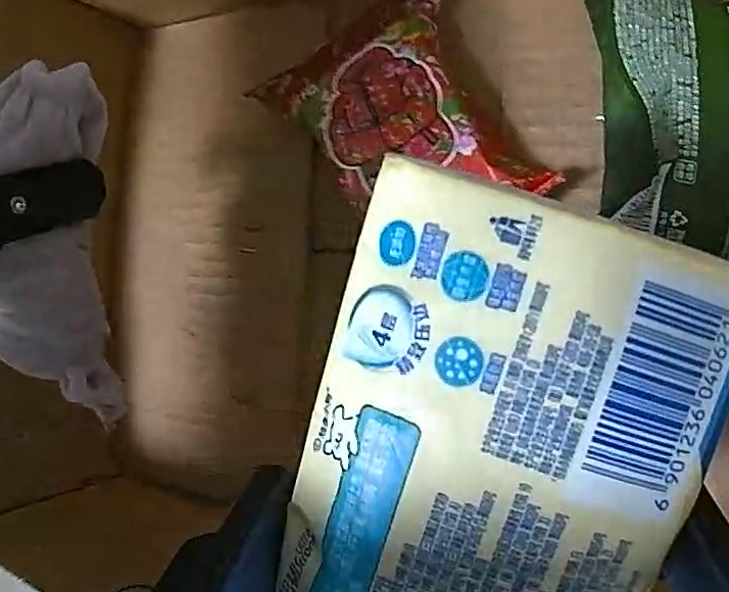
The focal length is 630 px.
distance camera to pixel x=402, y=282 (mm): 92
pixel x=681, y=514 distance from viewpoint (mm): 81
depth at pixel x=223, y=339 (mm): 291
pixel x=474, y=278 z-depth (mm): 88
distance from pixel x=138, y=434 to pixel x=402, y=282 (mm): 268
